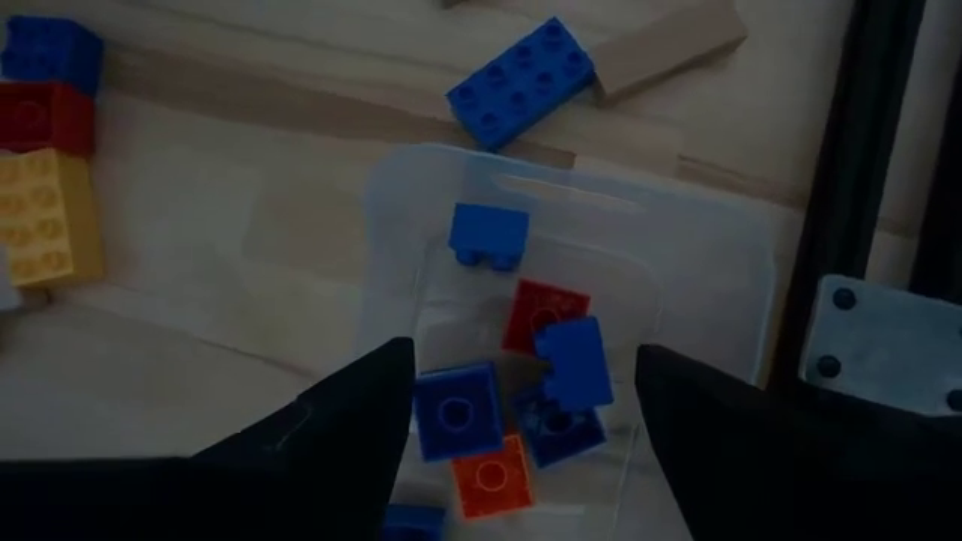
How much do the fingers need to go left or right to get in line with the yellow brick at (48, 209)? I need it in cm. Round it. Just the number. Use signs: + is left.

22

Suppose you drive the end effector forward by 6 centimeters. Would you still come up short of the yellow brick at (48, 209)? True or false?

True.

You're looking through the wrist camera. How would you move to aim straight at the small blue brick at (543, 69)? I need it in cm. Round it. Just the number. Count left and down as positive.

-2, -6

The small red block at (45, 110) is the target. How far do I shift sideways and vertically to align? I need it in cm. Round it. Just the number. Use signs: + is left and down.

23, -5

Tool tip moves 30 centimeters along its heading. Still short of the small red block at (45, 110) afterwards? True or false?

False.

